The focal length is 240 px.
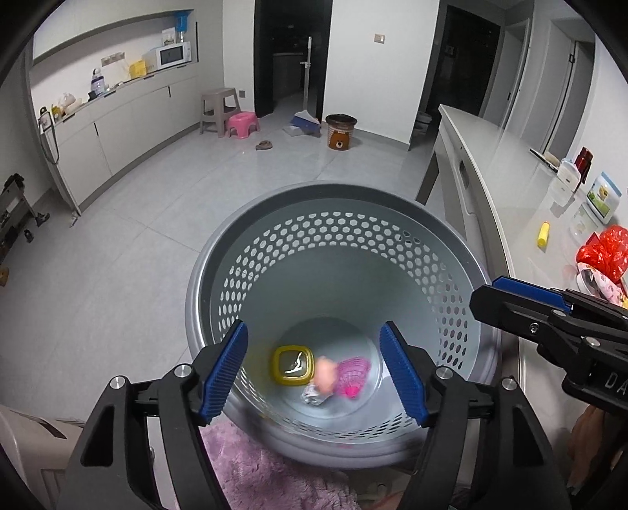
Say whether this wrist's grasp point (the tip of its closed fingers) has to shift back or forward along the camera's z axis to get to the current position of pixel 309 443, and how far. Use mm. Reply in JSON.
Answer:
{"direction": "back", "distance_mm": 27}

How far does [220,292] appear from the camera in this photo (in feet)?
0.647

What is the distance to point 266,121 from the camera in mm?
2283

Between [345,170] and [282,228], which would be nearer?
[282,228]

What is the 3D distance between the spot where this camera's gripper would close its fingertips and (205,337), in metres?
0.074

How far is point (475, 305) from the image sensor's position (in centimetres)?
10.1

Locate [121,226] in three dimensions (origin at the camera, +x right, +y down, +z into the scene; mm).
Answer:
(-1262, -234, 1181)

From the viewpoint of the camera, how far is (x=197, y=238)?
3.805ft

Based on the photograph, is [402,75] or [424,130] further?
[424,130]

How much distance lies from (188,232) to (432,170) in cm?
123.9

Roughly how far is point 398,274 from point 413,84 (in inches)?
84.53

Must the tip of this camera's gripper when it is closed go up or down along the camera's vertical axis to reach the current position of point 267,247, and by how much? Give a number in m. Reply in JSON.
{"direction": "up", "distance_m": 0.052}

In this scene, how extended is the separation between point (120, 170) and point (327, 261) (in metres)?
2.262

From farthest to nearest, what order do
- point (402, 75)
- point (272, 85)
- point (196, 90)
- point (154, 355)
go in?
point (272, 85) → point (196, 90) → point (402, 75) → point (154, 355)

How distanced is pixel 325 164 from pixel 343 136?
34.6 centimetres

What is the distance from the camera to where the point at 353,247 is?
31.1 cm

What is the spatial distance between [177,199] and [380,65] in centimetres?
197.9

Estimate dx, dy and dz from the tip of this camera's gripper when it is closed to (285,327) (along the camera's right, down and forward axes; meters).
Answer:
(-0.048, 0.070, 0.246)

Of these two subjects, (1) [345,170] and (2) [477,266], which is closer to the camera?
(2) [477,266]

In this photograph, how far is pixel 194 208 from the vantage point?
4.274 ft

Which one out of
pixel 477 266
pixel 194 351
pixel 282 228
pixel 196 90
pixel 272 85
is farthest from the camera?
pixel 272 85

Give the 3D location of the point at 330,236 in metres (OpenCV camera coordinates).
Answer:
(0.019, -0.033, 0.303)

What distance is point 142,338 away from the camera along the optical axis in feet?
2.614

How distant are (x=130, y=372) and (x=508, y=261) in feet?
3.819

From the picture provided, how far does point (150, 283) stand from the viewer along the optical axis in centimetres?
96.2

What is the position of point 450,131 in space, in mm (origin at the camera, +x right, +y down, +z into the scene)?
(359, -348, 493)

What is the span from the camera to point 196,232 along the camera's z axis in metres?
1.184
